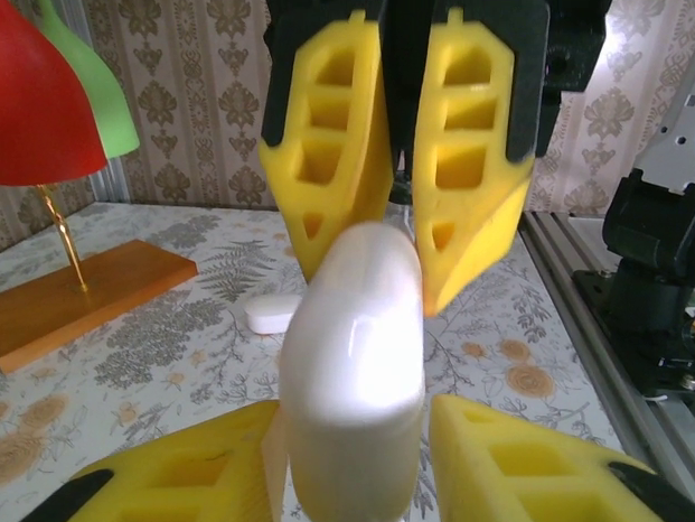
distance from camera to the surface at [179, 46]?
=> about 671 mm
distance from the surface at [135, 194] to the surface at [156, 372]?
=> about 529 mm
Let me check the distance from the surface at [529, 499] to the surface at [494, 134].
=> about 68 mm
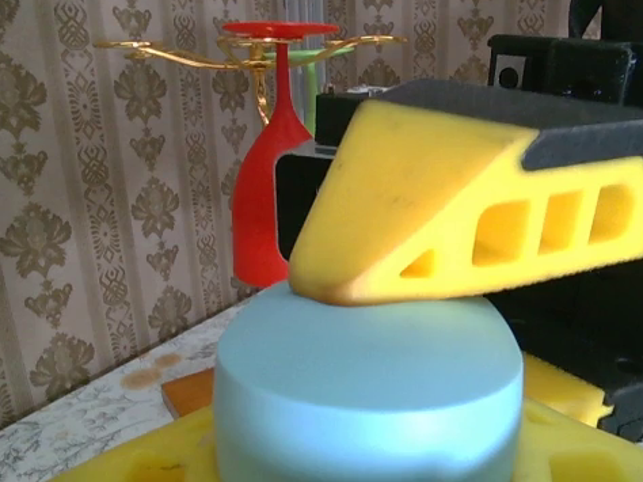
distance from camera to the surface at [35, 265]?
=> about 529 mm
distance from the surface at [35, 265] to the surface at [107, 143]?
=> about 143 mm
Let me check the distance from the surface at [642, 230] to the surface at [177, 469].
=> about 84 mm
